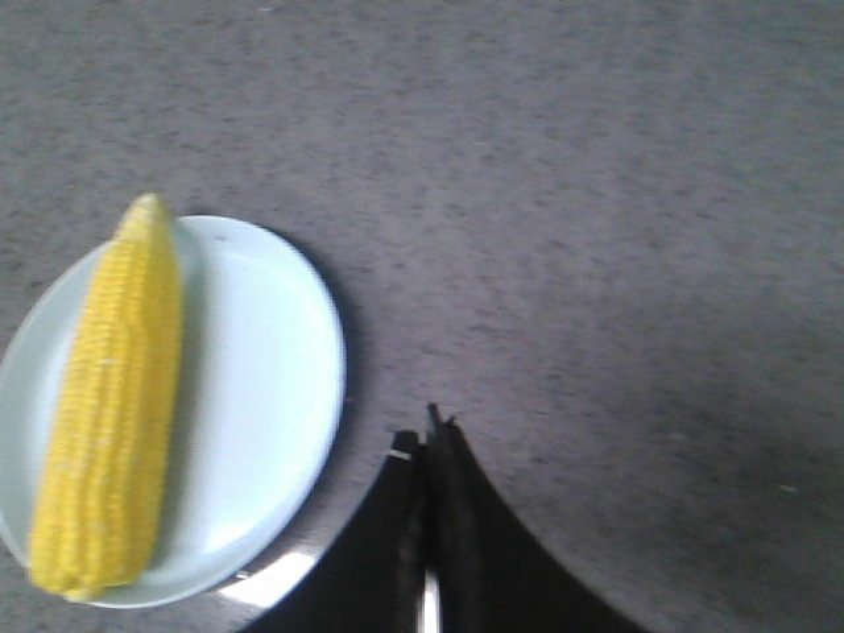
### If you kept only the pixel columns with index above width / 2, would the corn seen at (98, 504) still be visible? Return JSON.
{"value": "no"}

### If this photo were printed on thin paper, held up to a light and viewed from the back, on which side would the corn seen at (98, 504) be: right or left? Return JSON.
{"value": "right"}

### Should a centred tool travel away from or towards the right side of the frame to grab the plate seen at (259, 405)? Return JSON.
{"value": "away from"}

